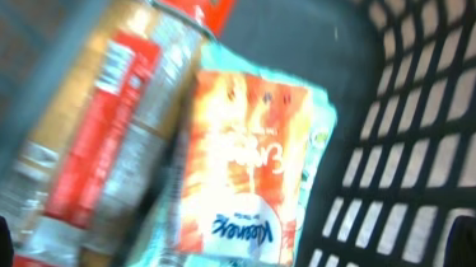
[request] If the frame were rotated by one half-turn, where would the orange packet at pixel (251, 112) sit relative to the barcode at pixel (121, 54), left or right?
[reply] left
[request] If a vertical line swept across the image from left to right, which would it hit last: the orange packet at pixel (251, 112) or the barcode?
[reply] the orange packet
[request] If the arm drove the camera straight at either of the orange packet at pixel (251, 112) or the barcode at the same speed, which would leave more time to stop before impact?
[reply] the barcode
[request] In a coordinate system for this image where y increases upward, would the orange packet at pixel (251, 112) get a lower y value than the barcode?
[reply] yes
[request] Suppose a depth-based mist overlay is applied to the picture. Which of the barcode or the orange packet at pixel (251, 112) would be hidden more by the mist?
[reply] the barcode
